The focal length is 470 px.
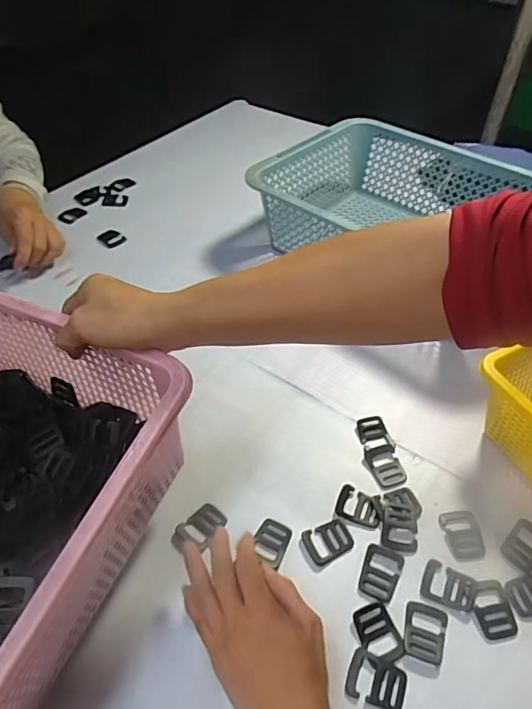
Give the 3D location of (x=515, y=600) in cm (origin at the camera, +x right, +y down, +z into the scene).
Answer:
(21.3, 21.0, 39.4)

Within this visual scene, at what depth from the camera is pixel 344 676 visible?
1.189 ft

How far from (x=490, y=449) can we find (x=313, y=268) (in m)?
0.322

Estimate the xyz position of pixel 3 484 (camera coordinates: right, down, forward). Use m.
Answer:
(-0.210, 0.105, 0.384)

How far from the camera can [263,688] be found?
0.302 metres

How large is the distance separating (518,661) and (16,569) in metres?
0.389

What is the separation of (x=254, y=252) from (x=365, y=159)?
0.268 metres

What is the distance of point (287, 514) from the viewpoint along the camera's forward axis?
17.86 inches

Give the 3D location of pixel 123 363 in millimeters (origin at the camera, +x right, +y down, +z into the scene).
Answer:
(-112, 7, 375)

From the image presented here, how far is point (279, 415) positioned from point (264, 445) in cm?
4.1

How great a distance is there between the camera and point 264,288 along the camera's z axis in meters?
0.312

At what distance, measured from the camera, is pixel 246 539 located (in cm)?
39.6

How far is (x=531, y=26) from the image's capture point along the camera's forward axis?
2.434 ft

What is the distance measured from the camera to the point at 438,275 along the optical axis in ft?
0.871

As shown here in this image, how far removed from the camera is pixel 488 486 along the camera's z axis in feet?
1.531

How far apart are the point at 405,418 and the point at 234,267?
1.158ft

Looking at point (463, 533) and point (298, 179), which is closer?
point (463, 533)

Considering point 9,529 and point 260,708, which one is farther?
point 9,529

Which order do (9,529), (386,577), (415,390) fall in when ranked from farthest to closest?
(415,390) → (386,577) → (9,529)

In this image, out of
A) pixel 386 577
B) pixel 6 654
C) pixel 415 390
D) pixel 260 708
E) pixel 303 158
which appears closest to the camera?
pixel 6 654

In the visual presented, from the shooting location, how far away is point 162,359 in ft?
1.137

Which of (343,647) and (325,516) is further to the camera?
(325,516)

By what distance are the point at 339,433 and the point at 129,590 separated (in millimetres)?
253
